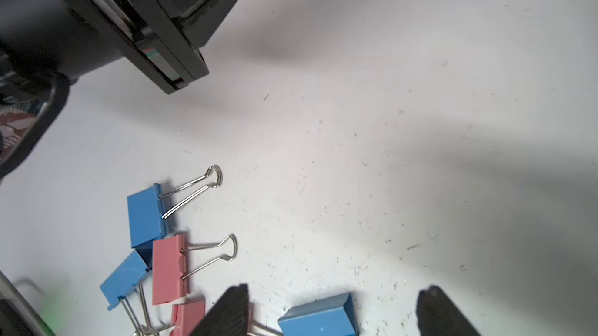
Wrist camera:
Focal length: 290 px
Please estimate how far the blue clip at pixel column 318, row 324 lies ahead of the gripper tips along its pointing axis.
0.061 meters.

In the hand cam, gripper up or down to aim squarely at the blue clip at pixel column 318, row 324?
Down.

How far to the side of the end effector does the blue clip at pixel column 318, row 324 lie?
Left by 0.009 meters.

